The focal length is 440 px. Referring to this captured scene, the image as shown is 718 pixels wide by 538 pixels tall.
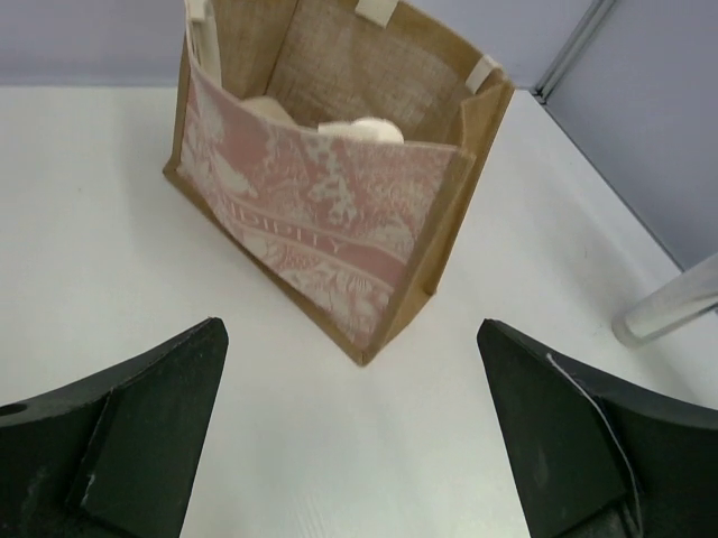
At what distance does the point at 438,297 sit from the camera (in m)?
0.55

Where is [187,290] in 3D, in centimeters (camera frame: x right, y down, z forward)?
(-18.1, 1.9, 45.7)

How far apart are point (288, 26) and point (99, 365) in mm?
384

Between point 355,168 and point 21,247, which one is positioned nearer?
point 355,168

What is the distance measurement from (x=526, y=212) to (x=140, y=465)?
2.255 ft

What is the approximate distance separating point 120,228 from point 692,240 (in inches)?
36.11

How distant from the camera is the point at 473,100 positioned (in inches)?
12.69

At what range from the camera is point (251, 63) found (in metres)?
0.44

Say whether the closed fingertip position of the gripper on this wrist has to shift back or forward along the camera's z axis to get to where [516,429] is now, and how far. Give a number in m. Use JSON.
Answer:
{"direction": "back", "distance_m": 0.032}

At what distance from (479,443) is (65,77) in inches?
26.83

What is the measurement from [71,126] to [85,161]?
0.07m

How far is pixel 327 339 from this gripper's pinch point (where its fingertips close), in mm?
329

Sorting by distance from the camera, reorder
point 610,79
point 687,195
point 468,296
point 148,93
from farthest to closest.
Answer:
point 610,79 > point 687,195 > point 148,93 > point 468,296

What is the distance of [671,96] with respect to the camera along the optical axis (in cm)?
77.3

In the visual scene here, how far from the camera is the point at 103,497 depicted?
0.08 m

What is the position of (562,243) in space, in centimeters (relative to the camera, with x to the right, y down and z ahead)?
(31.1, -4.5, 67.2)

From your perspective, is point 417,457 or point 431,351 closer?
point 417,457

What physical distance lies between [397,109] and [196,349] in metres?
0.46

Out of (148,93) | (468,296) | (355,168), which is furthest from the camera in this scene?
(148,93)

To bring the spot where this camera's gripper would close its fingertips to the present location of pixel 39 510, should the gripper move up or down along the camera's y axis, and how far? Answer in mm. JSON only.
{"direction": "down", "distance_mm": 17}

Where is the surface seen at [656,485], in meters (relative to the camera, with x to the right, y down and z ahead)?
(0.042, 0.030, 0.062)

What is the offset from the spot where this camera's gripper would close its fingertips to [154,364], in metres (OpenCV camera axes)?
(-0.046, 0.002, -0.049)

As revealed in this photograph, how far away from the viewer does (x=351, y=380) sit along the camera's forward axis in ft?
1.49

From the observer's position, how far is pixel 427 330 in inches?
20.25

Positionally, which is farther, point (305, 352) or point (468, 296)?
point (468, 296)

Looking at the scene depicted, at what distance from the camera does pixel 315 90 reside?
51.2 centimetres

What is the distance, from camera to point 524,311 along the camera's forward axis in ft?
1.88
